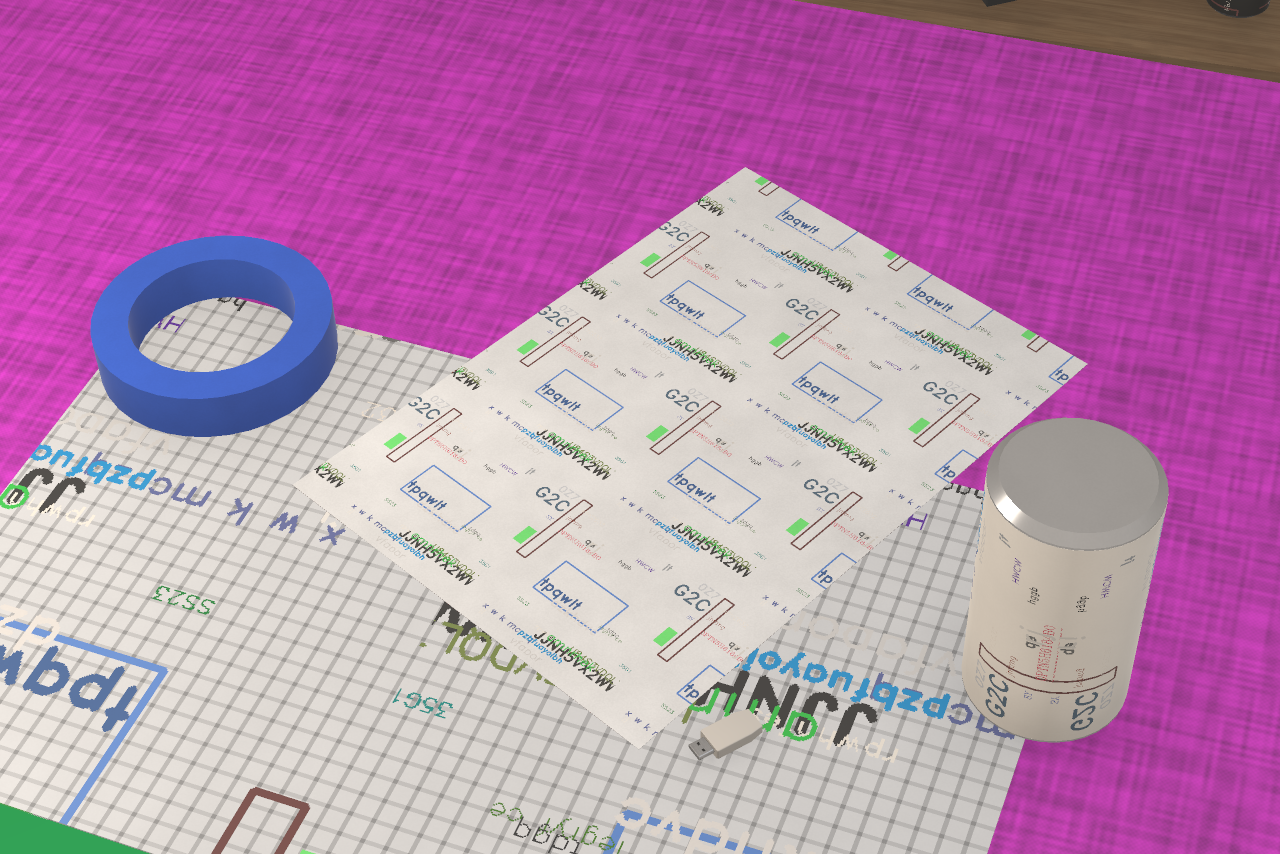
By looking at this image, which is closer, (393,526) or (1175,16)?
(393,526)

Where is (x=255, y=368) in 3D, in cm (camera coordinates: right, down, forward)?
(-17.1, -2.6, 104.0)

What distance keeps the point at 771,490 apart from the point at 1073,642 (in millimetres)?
187

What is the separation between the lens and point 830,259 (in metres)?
1.12

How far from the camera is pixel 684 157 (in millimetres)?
1178

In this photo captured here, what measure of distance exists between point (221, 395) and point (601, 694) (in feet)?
0.74

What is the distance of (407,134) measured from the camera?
1.20 metres

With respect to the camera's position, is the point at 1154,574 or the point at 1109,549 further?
the point at 1154,574

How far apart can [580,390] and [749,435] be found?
8.1 cm

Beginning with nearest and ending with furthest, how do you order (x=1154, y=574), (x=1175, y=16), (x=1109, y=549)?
1. (x=1109, y=549)
2. (x=1154, y=574)
3. (x=1175, y=16)

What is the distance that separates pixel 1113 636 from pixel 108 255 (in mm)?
532

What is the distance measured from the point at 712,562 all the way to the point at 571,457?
0.09 m

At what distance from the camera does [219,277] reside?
1.10 metres

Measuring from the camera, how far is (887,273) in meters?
1.11

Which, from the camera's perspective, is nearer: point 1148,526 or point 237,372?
point 1148,526

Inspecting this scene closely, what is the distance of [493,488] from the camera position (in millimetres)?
1018

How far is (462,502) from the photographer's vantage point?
1.01 meters

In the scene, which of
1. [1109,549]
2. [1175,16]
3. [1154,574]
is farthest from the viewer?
[1175,16]

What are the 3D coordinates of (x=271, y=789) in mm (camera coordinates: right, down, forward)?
(-143, 141, 908)

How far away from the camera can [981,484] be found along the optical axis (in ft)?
3.33

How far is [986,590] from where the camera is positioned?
87.8cm

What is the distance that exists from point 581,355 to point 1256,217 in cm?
34.0

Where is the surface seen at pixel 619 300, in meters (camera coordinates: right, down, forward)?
(-0.010, -0.060, 1.102)
